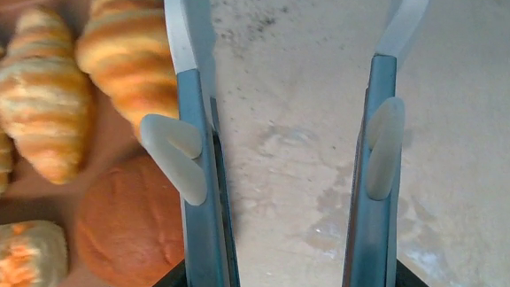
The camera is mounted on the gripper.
1. If this image were a map with north pointing down, which of the rough reddish pastry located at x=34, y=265 or the ridged croissant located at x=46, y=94 would lie further north? Format: JSON
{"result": "the rough reddish pastry"}
2. Assuming x increases rightward, does the rough reddish pastry have a larger x-coordinate than the image's centre pixel? Format: JSON
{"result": "no"}
